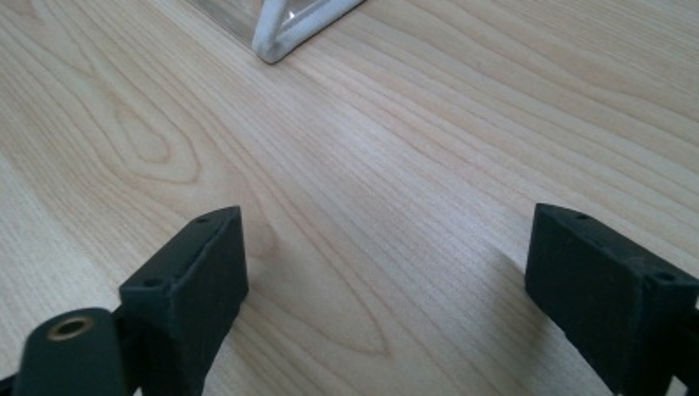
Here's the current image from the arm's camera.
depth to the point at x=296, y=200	116 mm.
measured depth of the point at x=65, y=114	134 mm.
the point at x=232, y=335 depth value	98 mm.
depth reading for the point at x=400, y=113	133 mm.
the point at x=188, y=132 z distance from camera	130 mm.
